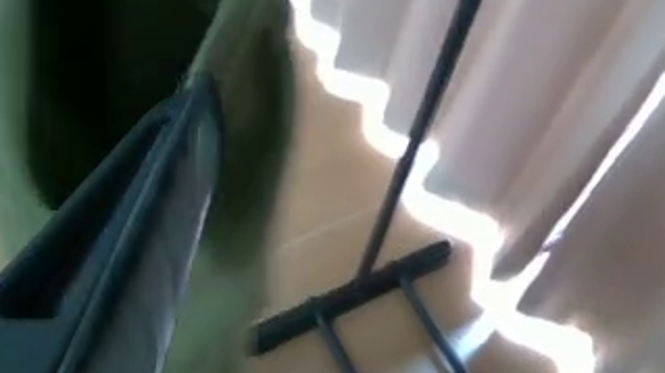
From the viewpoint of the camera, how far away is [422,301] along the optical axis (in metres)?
1.063

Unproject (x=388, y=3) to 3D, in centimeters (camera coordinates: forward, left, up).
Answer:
(100.0, -8.7, 27.7)

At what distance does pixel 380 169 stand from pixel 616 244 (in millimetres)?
449

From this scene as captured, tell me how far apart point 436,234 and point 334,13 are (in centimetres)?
41.3

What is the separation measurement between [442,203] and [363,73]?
0.861 feet

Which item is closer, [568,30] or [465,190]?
[568,30]

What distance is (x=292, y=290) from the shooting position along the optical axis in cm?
106.2

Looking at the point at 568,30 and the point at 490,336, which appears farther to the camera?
the point at 490,336

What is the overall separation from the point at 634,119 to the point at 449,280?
1.447ft

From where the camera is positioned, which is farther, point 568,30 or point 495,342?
point 495,342

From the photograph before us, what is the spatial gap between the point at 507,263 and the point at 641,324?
9.22 inches

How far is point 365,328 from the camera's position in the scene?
3.407ft

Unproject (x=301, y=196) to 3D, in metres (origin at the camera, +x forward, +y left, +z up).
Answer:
(1.151, 0.047, -0.016)

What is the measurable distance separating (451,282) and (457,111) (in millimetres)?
289

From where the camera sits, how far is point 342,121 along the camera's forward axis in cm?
123.7

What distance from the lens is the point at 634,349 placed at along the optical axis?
92.1 centimetres

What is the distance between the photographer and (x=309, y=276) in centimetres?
107.5

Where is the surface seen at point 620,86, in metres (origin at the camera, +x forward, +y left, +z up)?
(0.732, -0.330, 0.114)

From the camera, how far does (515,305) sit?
1067 mm

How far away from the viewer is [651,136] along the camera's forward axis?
73.0 centimetres

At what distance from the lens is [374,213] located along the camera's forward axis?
1139mm
